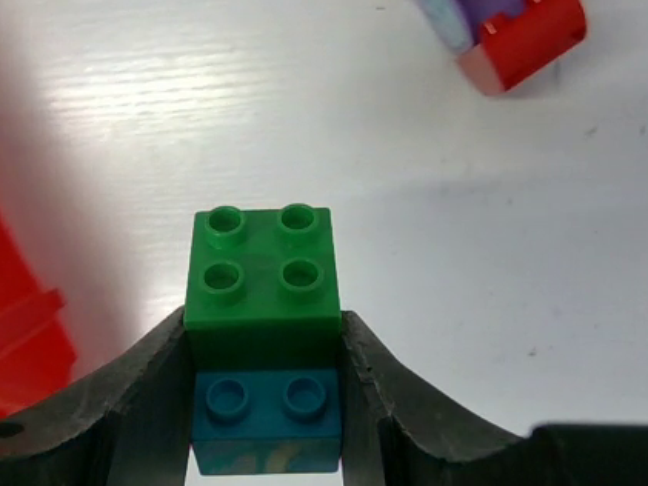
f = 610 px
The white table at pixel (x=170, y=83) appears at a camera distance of 261 millimeters.
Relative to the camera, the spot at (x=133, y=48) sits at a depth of 259 millimeters.
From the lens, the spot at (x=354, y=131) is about 258 millimeters away.
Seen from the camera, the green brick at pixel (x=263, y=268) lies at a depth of 137 millimeters.
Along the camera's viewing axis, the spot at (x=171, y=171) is 269 millimeters out.
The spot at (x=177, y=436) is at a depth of 117 millimeters.
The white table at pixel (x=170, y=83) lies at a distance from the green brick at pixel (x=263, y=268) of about 154 millimeters.
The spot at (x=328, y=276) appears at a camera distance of 135 millimeters.
